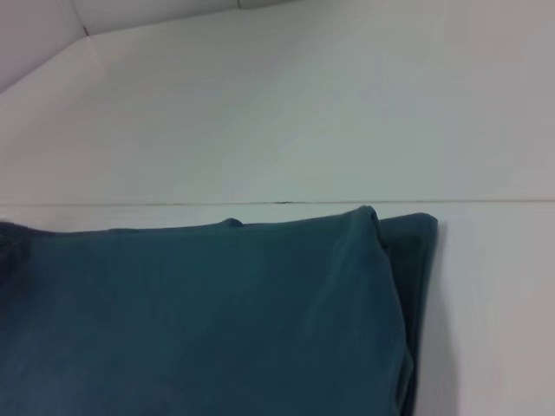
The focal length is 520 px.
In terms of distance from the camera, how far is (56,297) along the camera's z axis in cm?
43.2

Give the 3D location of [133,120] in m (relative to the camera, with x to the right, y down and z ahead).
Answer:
(-0.199, -0.120, 0.703)

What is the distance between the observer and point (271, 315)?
0.348 m

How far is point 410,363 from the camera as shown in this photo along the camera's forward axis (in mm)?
285

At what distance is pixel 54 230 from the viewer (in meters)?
0.526

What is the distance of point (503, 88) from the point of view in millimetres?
507

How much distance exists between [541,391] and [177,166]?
0.409m

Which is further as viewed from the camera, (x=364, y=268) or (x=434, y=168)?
(x=434, y=168)

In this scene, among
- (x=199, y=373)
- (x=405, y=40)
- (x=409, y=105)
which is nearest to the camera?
(x=199, y=373)

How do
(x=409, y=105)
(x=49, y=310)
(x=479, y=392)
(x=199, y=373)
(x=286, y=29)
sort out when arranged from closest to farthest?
(x=479, y=392) < (x=199, y=373) < (x=49, y=310) < (x=409, y=105) < (x=286, y=29)

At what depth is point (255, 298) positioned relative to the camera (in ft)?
1.197

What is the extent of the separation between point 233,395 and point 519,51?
0.467 metres

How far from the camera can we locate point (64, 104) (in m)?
0.832

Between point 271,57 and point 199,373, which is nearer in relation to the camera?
point 199,373

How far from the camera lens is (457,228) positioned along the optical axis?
0.370 m

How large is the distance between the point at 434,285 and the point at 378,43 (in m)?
0.440

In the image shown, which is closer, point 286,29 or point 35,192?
point 35,192

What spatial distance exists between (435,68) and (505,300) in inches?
13.62

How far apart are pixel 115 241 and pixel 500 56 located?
1.424ft

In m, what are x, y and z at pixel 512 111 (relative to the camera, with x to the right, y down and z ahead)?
(0.203, -0.088, 0.470)

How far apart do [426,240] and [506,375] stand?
106 mm

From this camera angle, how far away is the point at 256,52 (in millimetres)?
789

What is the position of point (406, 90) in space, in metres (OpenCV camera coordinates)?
(0.131, -0.127, 0.559)
